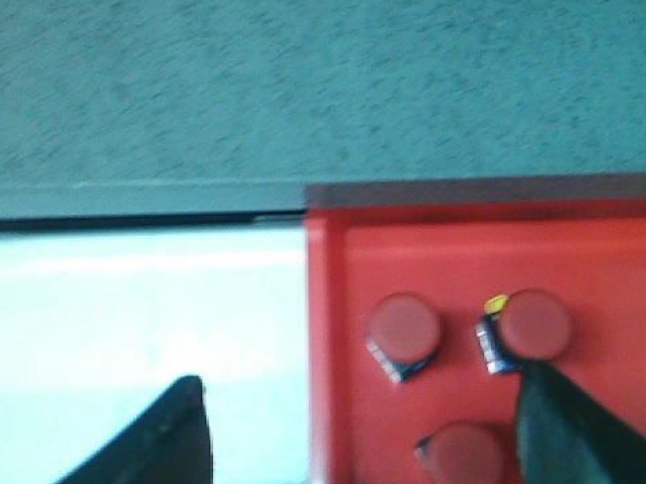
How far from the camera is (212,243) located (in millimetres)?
443

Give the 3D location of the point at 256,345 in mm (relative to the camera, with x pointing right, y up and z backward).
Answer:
(-41, -65, -419)

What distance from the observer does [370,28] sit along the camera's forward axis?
377mm

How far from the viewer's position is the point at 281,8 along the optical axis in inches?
15.15

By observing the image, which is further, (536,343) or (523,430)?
(536,343)

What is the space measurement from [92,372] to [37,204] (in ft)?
0.365

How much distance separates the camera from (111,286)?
43.7 centimetres

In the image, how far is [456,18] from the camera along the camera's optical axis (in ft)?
1.235

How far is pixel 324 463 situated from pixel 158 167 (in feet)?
0.594

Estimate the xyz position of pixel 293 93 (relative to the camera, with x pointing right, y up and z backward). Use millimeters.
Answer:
(-16, 82, -366)

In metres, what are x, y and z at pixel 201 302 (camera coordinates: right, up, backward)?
(-0.077, -0.039, -0.430)

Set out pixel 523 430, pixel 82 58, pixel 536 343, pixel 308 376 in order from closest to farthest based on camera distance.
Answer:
pixel 523 430 < pixel 536 343 < pixel 82 58 < pixel 308 376

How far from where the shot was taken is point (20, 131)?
36.8 cm

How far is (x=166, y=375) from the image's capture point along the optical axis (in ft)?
1.368

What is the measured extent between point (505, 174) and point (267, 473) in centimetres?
21.8

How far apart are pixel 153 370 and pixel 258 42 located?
0.208 meters

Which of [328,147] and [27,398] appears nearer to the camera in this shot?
[328,147]

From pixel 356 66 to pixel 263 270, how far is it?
0.145 m

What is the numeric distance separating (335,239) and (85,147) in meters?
0.151

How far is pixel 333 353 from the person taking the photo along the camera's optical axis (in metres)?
0.383

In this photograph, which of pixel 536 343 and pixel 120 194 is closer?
pixel 536 343

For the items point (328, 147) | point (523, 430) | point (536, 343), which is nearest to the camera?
point (523, 430)

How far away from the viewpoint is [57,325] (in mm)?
431
